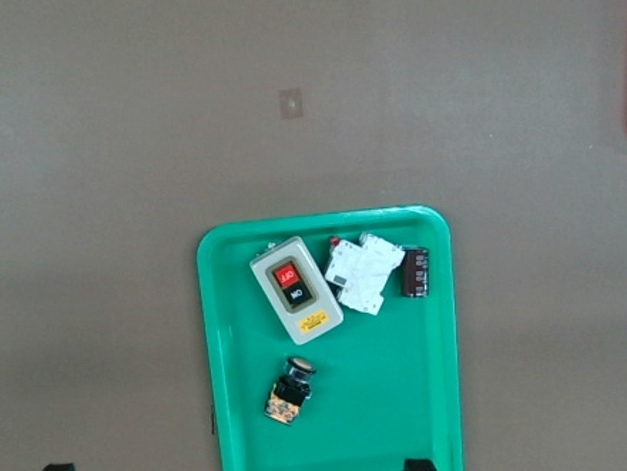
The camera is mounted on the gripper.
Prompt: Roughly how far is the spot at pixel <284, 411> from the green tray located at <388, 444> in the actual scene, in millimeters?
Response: ~134 millimeters.

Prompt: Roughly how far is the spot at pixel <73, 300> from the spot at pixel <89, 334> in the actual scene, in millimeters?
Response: ~41 millimeters.

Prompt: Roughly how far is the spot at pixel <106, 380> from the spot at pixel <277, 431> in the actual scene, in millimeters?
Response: ~199 millimeters.

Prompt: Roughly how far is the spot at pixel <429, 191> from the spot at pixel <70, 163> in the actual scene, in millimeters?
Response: ~381 millimeters.

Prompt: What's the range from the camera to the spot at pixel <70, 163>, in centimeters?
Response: ~56.6 centimeters.

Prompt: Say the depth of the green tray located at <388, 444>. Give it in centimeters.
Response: ~62.5 centimeters.

